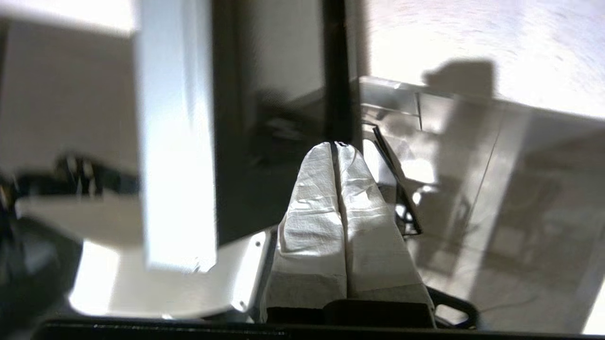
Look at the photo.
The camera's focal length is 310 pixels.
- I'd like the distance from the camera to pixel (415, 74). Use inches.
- 13.4 inches
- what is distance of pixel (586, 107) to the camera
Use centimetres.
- 29.0 centimetres
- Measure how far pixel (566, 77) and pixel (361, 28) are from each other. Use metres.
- 0.215 metres
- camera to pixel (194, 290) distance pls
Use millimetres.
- 358 millimetres
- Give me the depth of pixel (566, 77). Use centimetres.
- 29.3 centimetres
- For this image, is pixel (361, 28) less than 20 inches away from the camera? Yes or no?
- yes
